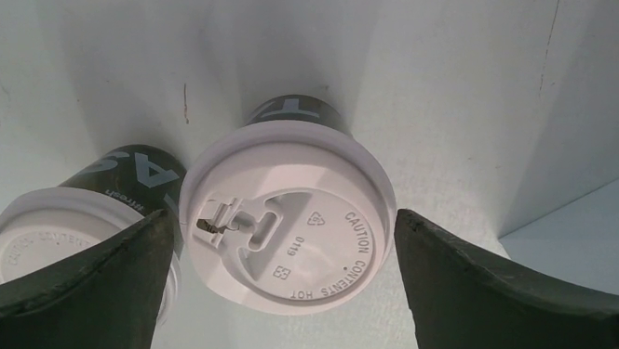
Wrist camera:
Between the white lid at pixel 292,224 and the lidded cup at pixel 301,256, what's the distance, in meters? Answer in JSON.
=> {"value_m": 0.016}
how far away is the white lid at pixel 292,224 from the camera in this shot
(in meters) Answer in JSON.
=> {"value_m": 0.156}
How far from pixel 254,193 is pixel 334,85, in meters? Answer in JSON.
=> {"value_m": 0.110}
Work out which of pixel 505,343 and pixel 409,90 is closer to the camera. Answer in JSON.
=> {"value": "pixel 505,343"}
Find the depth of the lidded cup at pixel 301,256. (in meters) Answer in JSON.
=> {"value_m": 0.163}
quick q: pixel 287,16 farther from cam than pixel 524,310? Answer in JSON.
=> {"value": true}
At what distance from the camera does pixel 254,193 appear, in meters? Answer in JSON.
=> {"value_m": 0.146}
